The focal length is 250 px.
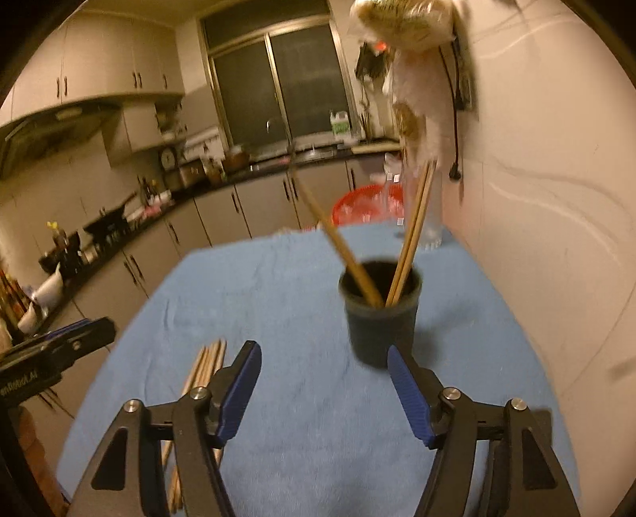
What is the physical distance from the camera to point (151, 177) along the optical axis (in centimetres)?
167.8

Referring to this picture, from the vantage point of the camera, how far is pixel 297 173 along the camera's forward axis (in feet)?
4.761

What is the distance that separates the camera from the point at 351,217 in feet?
2.471

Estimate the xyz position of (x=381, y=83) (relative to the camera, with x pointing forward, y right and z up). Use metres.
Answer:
(1.223, 0.391, 1.118)

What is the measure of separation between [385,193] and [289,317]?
25.80 inches

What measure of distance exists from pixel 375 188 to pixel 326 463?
36.84 inches

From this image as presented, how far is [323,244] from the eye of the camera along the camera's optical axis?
539 mm

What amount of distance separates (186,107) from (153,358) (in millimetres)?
2259

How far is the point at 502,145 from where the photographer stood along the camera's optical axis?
34.9cm

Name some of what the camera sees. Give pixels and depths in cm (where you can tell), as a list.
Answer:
- cup [380,314]: 20.4 cm
- leaning utensil [330,230]: 24.2 cm
- clear bottle [432,215]

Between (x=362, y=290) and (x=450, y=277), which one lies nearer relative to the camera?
(x=362, y=290)

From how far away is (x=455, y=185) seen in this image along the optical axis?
2.133ft

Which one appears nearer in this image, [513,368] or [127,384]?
[513,368]

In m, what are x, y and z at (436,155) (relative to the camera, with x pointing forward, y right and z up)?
(0.754, 0.420, 0.379)

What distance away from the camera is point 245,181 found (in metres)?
1.504

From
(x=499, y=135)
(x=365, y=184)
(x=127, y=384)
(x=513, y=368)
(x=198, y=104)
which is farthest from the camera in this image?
(x=198, y=104)

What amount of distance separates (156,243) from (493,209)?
1.525 metres

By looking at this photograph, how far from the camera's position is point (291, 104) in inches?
69.42
